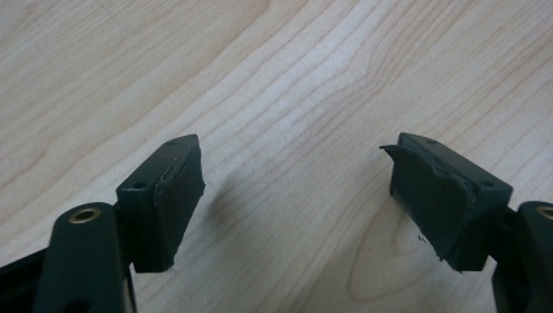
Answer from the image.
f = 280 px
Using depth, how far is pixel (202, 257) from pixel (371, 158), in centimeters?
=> 7.4 centimeters.
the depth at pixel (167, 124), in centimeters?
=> 12.5 centimeters.
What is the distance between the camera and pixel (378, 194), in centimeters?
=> 10.5 centimeters.
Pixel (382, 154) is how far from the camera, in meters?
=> 0.110 meters.
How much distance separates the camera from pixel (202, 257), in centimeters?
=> 10.4 centimeters.
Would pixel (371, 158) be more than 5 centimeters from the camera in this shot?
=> Yes.
